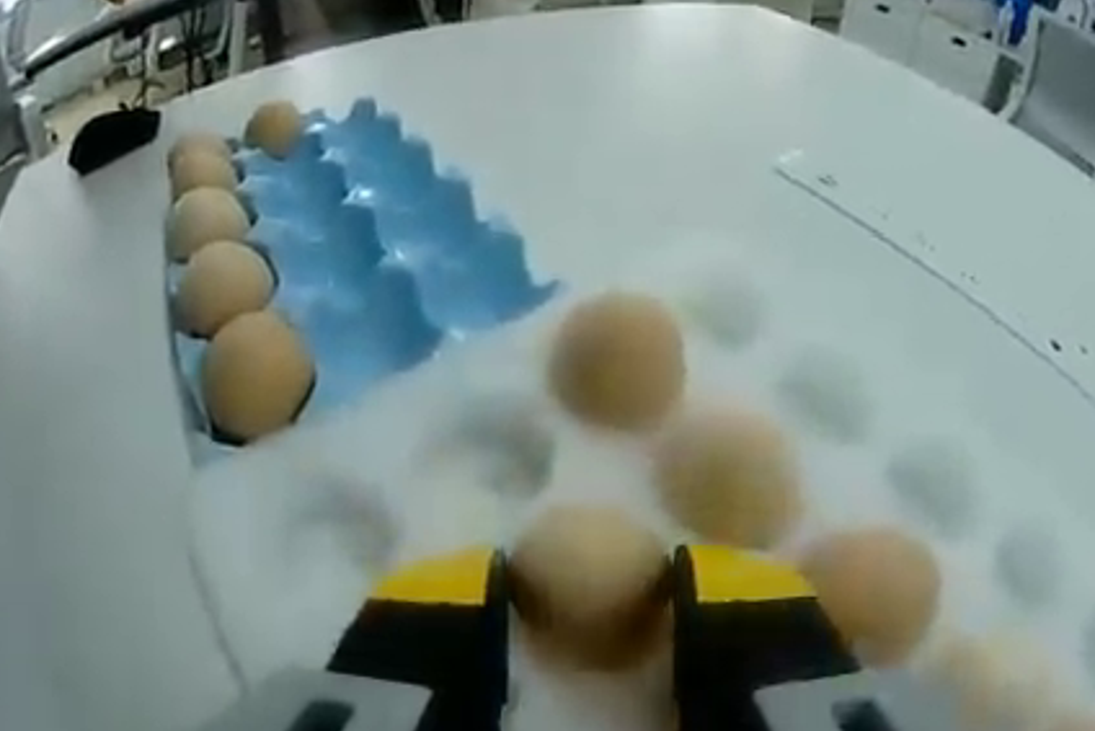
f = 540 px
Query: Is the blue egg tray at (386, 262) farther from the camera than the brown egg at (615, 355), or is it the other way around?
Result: blue egg tray
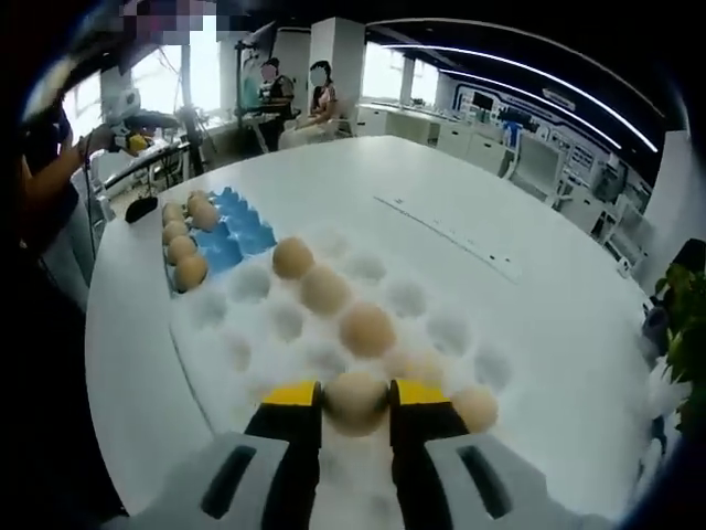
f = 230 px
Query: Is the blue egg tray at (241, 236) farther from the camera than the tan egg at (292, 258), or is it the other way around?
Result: blue egg tray
